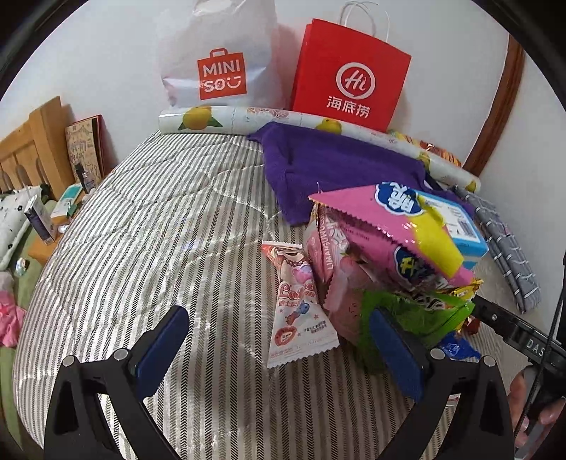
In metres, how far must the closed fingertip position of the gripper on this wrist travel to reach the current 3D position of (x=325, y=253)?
0.05

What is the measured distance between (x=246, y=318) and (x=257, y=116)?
343 mm

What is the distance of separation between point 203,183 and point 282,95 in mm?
289

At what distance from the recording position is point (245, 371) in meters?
0.12

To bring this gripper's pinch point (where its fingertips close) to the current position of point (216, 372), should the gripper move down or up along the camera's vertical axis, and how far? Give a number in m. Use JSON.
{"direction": "down", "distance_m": 0.046}

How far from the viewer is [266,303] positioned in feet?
0.52

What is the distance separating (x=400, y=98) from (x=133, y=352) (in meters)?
0.70

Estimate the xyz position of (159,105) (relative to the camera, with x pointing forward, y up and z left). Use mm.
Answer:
(428, 379, 321)

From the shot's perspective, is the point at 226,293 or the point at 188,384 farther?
the point at 226,293

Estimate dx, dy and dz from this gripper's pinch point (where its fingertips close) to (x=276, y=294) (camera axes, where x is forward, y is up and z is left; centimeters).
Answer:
(3.6, -0.3, 0.2)

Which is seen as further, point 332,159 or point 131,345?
point 332,159

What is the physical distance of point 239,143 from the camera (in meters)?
0.35

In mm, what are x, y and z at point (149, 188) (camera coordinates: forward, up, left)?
(233, 73, 163)

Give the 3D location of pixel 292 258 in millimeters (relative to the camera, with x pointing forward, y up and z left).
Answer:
(161, -9, -10)

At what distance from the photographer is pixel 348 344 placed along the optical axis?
0.477 feet

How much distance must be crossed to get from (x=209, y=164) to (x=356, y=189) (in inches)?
8.86

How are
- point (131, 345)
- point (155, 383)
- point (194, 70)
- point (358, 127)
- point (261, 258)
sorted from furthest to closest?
1. point (358, 127)
2. point (194, 70)
3. point (261, 258)
4. point (131, 345)
5. point (155, 383)

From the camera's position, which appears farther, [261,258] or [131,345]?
[261,258]

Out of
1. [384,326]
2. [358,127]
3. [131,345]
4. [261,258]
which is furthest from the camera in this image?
[358,127]

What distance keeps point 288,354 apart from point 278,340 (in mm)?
12

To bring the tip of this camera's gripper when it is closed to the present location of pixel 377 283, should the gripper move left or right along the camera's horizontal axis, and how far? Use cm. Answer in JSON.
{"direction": "right", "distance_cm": 6.0}

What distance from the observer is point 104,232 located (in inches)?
6.89

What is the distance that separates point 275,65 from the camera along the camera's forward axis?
30.7 centimetres

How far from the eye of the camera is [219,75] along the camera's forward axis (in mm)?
298

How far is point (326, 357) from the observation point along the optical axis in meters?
0.14

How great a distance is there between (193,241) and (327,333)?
14.6 cm

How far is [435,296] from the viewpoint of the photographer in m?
0.11
